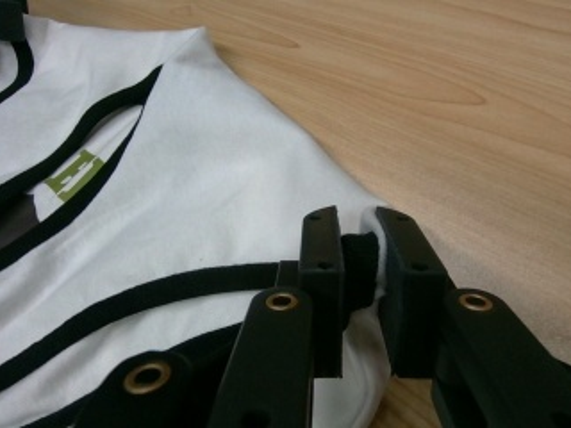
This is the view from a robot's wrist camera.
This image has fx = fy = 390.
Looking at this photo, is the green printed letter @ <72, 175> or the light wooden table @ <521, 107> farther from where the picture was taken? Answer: The green printed letter
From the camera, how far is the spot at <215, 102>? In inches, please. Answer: 6.4 inches
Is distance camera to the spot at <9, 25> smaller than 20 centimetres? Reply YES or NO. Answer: NO
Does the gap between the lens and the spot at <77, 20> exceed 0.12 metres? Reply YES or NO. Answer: YES
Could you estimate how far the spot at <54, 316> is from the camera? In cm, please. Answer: 12.5 centimetres
